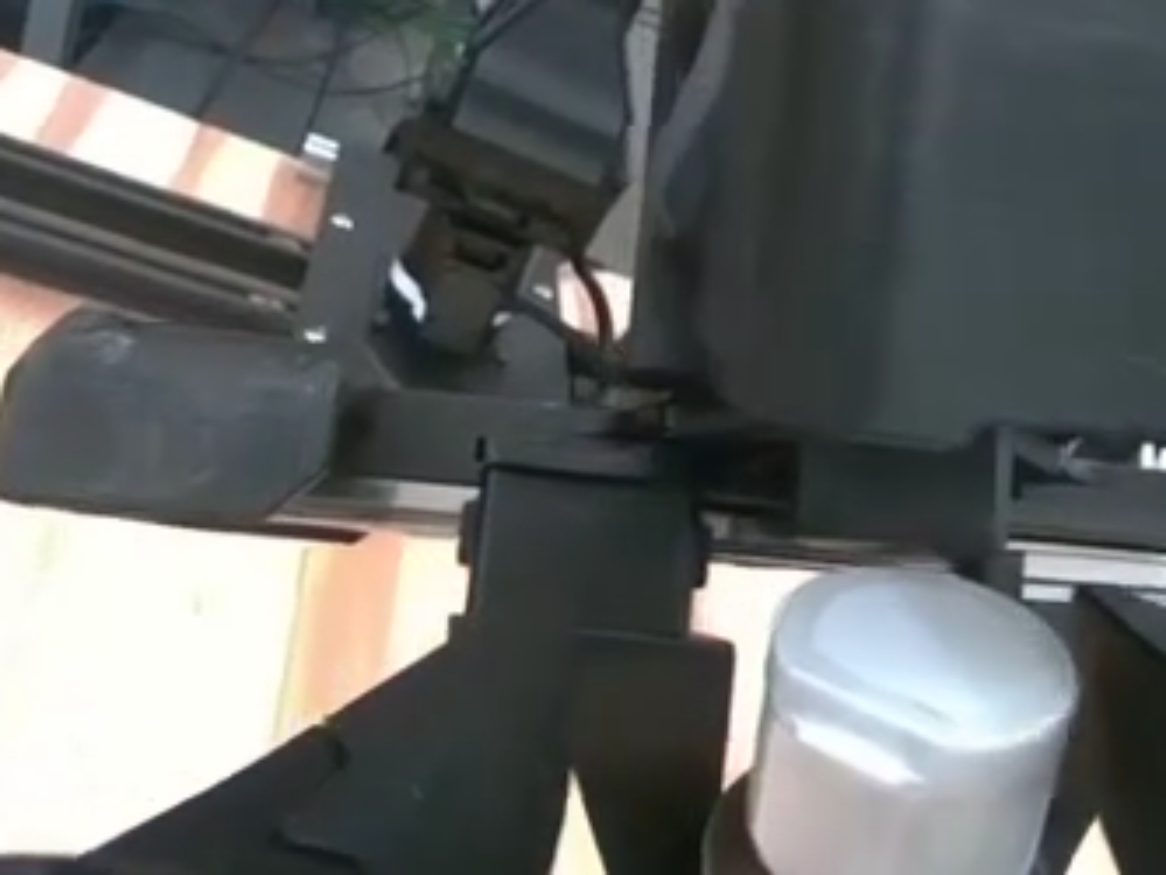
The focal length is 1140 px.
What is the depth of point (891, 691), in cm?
9.0
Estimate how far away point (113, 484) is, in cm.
11.0
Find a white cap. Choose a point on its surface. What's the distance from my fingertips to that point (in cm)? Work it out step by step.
Where the fingertips would meet: at (847, 628), depth ≈ 11.0 cm
White cap: at (919, 666), depth ≈ 9.3 cm
Ahead = object depth − fingertip depth = 9.3 − 11.0 = -1.7 cm
Right of the fingertips ≈ 0.4 cm
Down from the fingertips ≈ 0.0 cm
Total distance = √(ahead² + right² + down²) = √((-1.7)² + 0.4² + 0.0²) = 1.7 cm
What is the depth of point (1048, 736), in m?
0.09
